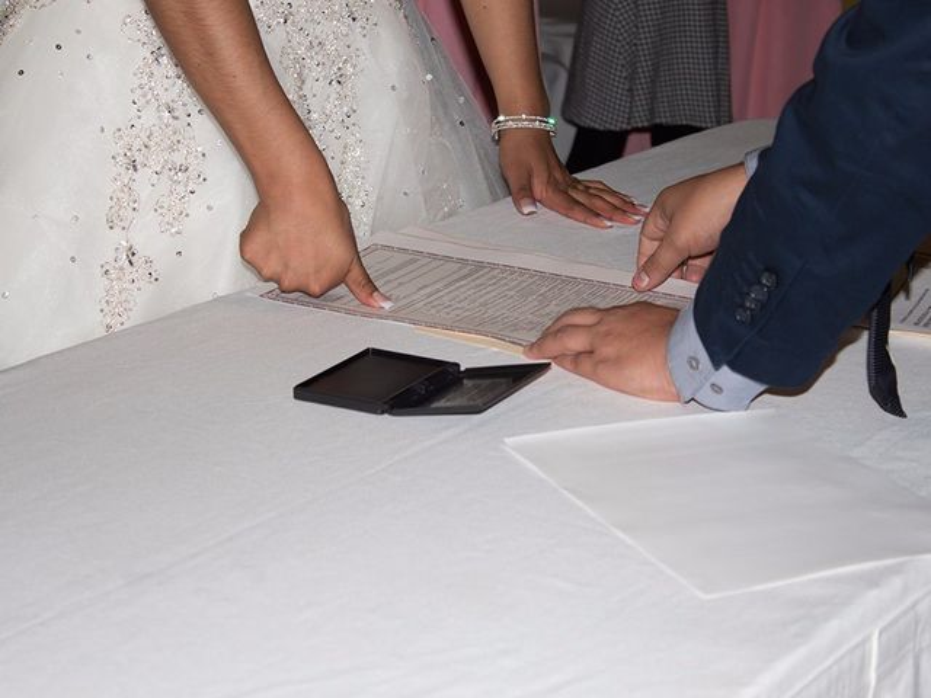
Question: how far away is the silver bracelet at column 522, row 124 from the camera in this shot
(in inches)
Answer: Depth: 82.3in.

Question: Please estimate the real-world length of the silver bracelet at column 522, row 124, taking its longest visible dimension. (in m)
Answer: I'd guess 0.060m.

